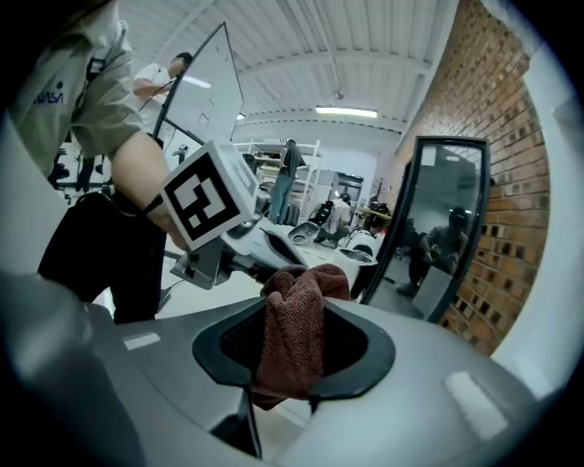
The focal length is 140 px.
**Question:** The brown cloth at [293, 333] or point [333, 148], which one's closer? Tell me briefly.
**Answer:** That's the brown cloth at [293, 333].

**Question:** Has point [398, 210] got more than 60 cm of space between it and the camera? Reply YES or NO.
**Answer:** YES

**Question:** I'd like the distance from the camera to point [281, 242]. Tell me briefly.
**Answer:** Roughly 18.7 cm from the viewpoint.

